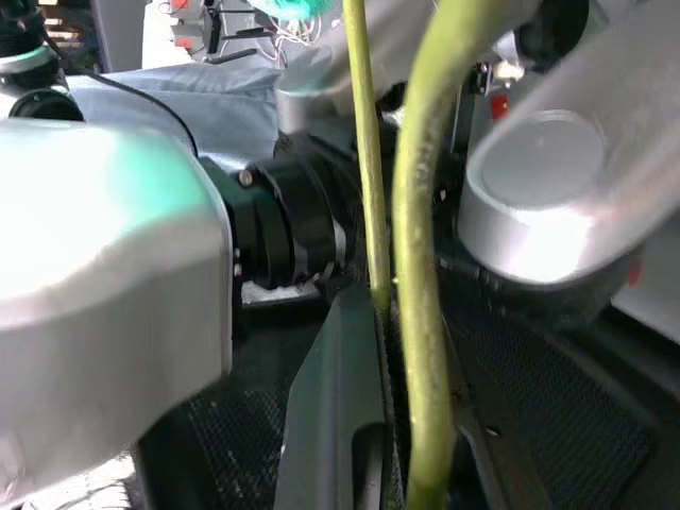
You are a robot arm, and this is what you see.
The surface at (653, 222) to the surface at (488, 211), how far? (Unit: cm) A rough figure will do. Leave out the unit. 7
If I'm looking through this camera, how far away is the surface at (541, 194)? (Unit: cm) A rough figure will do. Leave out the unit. 19
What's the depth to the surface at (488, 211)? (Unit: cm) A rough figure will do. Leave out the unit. 20
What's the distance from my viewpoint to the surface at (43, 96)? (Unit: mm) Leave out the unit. 342
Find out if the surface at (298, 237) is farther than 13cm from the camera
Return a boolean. True
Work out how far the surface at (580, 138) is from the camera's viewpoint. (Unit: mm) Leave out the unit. 194
